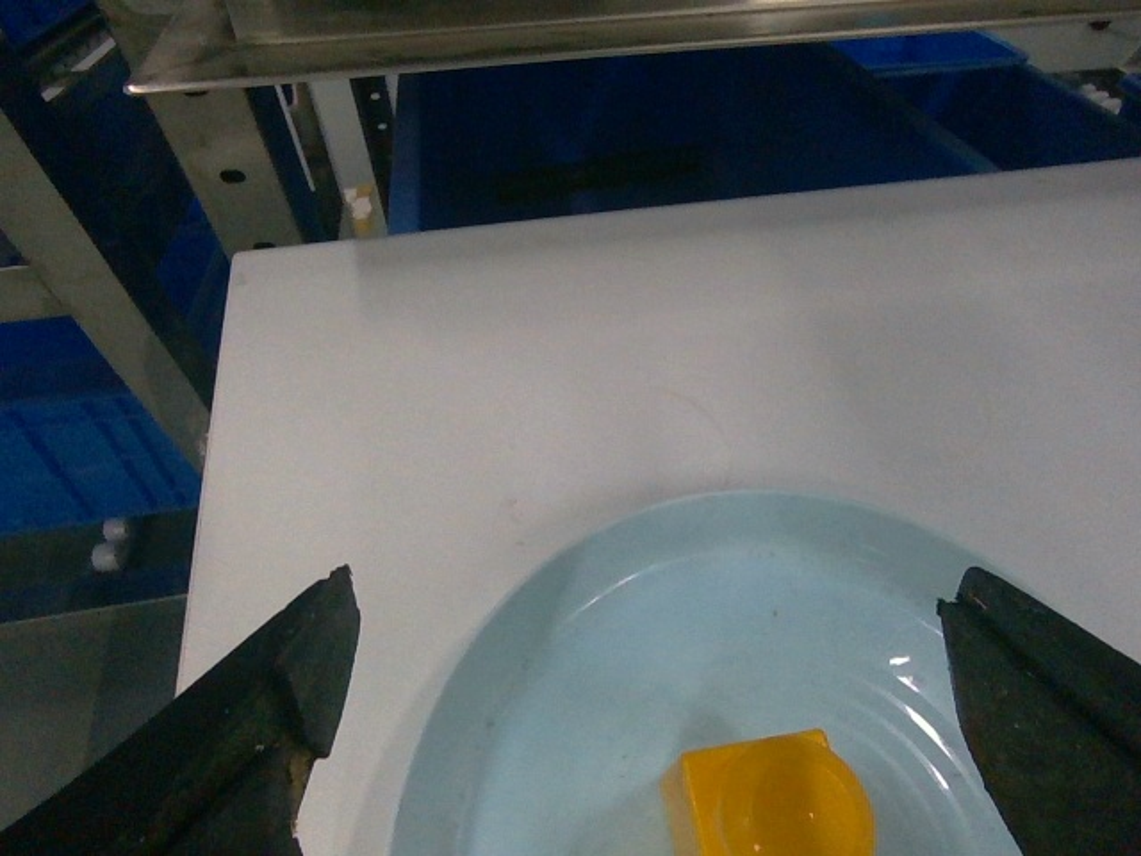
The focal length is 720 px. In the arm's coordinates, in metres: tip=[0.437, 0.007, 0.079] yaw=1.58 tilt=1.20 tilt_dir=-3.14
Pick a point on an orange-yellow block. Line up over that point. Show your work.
Orange-yellow block: at (781, 794)
Going straight down, the gripper lands at: (625, 779)
Gap right in the image ~ 0.025 m
Gap up in the image ~ -0.016 m
Image right, in the arm's axes = (cos(yaw), sin(yaw)) = (cos(1.58), sin(1.58)) = (-0.009, 1.000)
Image up, in the arm's axes = (-sin(yaw), cos(yaw)) = (-1.000, -0.009)
Move = gap right * image right + gap up * image up = 0.025 * (-0.009, 1.000) + (-0.016) * (-1.000, -0.009) = (0.016, 0.025) m
New position = tip + move = (0.437, 0.007) + (0.016, 0.025) = (0.453, 0.032) m
Length of the move = sqrt(0.016**2 + 0.025**2) = 0.030 m
Lined up to begin with (within 0.02 m)? 0.030 >= 0.02, so no
